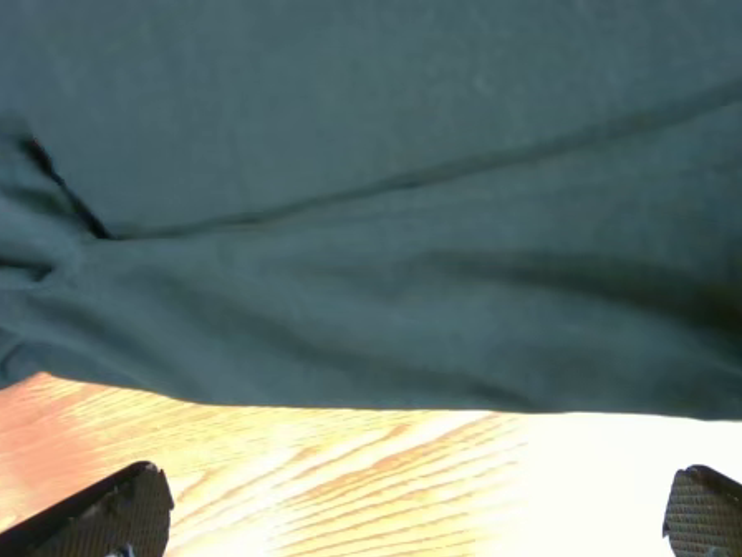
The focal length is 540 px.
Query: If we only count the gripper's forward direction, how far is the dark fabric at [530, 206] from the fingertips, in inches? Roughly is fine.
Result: 6 inches
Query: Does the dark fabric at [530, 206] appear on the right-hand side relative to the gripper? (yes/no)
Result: yes
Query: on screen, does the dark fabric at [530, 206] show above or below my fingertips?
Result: above
